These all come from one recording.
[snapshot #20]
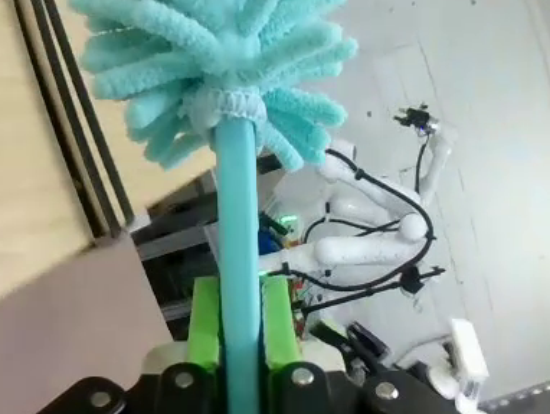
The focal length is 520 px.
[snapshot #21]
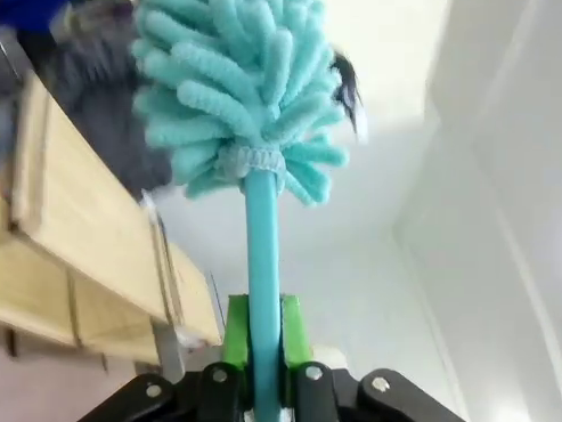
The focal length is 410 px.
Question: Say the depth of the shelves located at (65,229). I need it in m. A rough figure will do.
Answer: Depth: 0.4 m.

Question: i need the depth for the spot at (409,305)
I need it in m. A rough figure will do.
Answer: It's 3.4 m away.

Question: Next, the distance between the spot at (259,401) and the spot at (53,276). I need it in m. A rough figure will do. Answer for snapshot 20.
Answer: Just about 0.7 m.

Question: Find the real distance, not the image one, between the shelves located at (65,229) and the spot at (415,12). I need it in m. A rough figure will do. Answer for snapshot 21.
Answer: Roughly 1.9 m.

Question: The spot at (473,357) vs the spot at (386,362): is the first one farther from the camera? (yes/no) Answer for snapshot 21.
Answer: No

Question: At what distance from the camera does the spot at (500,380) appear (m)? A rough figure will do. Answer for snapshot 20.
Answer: Estimated at 3.6 m.

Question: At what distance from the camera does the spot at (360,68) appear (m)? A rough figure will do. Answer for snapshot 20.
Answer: 3.1 m from the camera.

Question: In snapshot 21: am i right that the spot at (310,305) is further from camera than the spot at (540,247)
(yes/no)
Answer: Yes

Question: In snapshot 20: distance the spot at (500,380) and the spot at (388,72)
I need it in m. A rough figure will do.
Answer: 2.4 m or so.

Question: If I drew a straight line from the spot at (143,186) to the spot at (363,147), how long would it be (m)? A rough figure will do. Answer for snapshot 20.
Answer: ~3.0 m

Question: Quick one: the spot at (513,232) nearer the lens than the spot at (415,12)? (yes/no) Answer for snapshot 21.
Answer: No

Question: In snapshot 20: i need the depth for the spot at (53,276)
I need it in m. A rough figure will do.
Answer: About 0.7 m.

